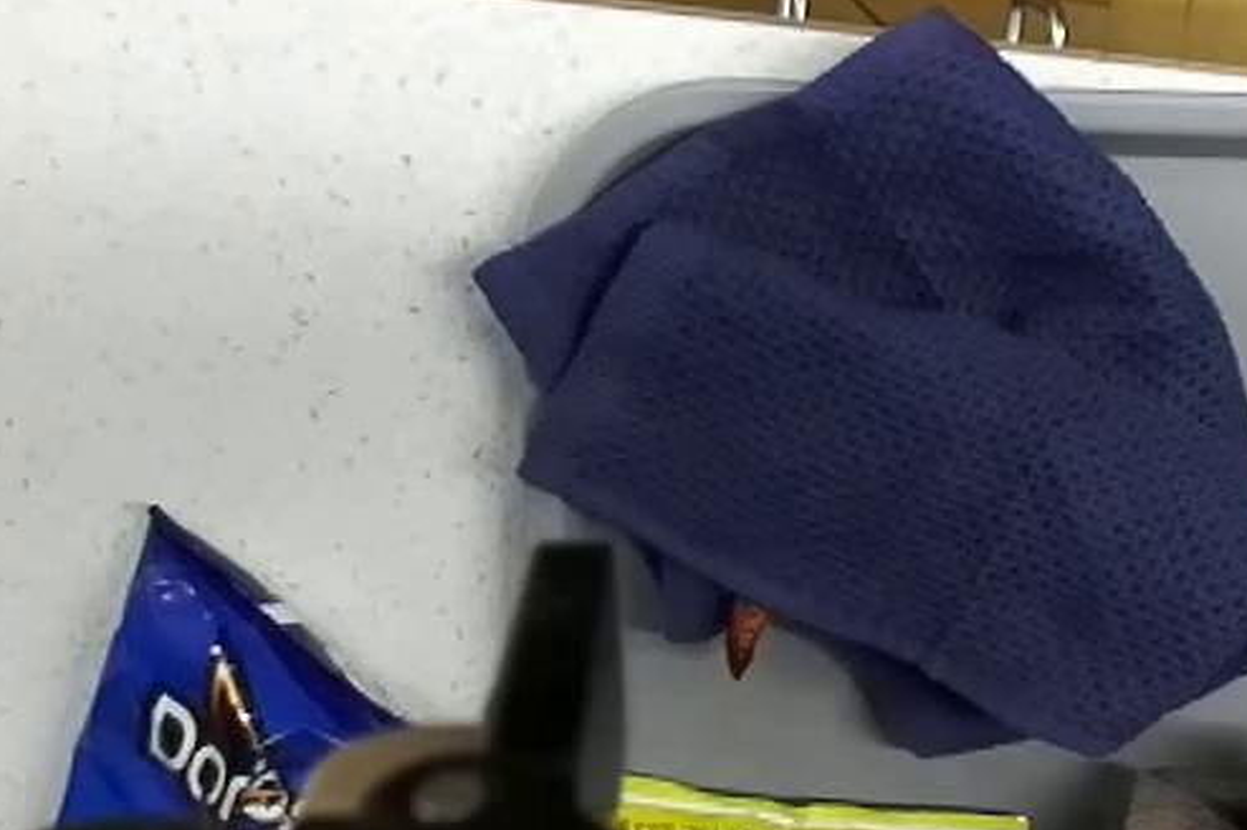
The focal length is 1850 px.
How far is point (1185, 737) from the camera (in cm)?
57.6
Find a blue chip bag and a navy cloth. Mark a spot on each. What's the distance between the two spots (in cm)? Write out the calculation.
Blue chip bag: at (231, 704), depth ≈ 51.0 cm
Navy cloth: at (861, 325), depth ≈ 49.2 cm
Offset across the image ≈ 20.2 cm
Depth offset = 51.0 − 49.2 = 1.8 cm
Total distance = √(offset across the image² + depth offset²) = √(20.2² + 1.8²) = 20.3 cm
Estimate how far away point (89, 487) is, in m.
0.542
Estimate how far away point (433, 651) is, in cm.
56.1
